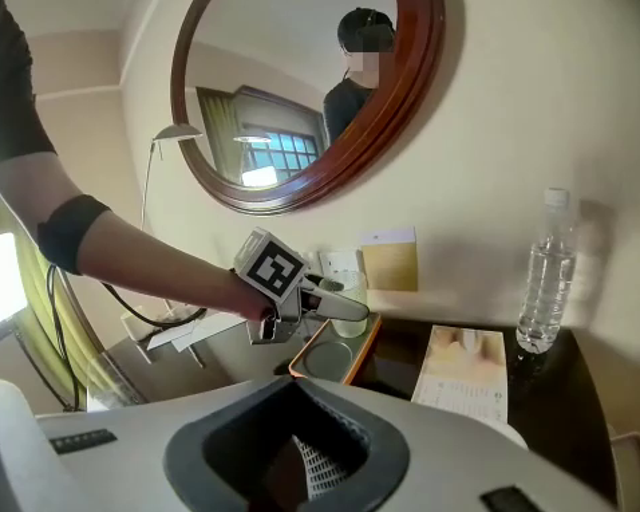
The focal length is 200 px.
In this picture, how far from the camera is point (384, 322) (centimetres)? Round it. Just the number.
38

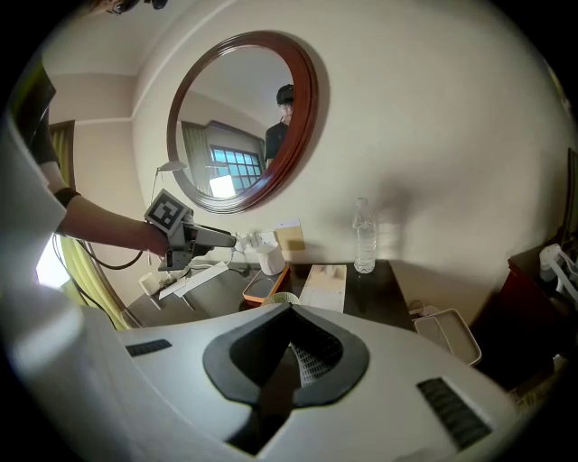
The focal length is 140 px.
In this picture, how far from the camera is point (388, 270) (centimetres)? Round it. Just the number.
35

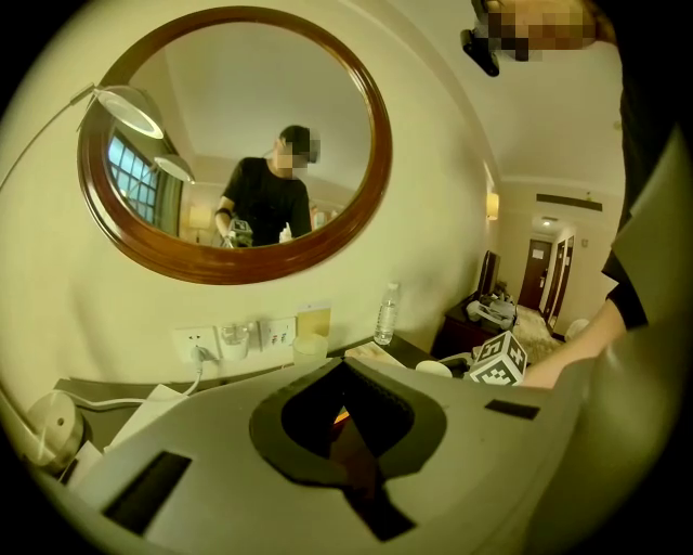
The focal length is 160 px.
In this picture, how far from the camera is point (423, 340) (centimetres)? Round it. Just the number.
97

